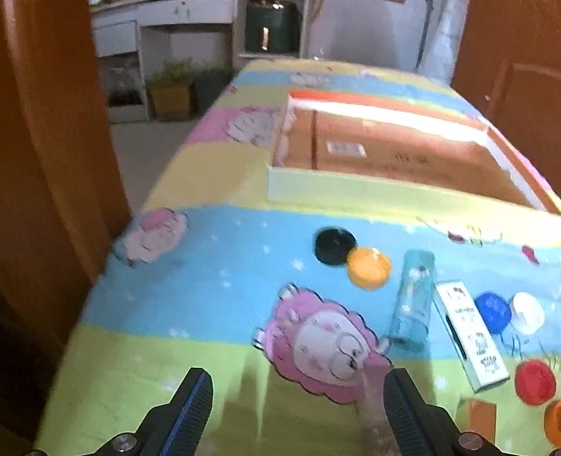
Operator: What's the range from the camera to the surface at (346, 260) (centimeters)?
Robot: 23.0 cm.
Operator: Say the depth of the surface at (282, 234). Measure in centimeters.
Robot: 25.7 cm.
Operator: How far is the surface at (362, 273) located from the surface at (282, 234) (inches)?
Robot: 2.8 in.
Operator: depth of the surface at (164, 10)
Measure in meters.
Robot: 1.353 m.
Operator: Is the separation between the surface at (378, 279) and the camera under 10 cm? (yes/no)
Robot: No.
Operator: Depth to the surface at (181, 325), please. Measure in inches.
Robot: 7.5 in.
